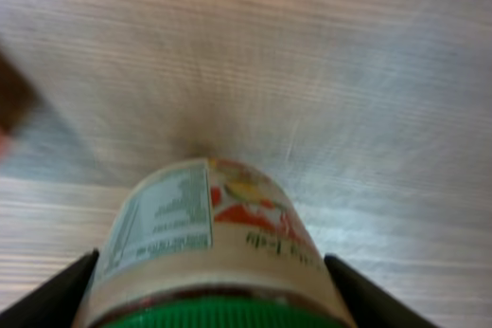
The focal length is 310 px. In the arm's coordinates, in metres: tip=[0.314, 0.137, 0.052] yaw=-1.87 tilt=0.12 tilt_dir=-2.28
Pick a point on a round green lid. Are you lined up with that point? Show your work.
Round green lid: at (205, 312)
Going straight down, the gripper lands at: (199, 175)
Gap right in the picture: about -0.004 m
Gap up in the picture: about 0.026 m (measured parallel to the ground, though from here the point appears below the landing spot)
Picture right, in the arm's axes = (cos(yaw), sin(yaw)) = (cos(-1.87), sin(-1.87)) = (-0.295, -0.956)
Picture up, in the arm's axes = (-sin(yaw), cos(yaw)) = (0.956, -0.295)
Move = gap right * picture right + gap up * picture up = -0.004 * (-0.295, -0.956) + 0.026 * (0.956, -0.295) = (0.026, -0.004) m
Goal = tip + move = (0.314, 0.137) + (0.026, -0.004) = (0.340, 0.133) m
Length of the move = sqrt(0.026^2 + (-0.004)^2) = 0.026 m
Lined up (within 0.02 m)? 0.026 >= 0.02, so no
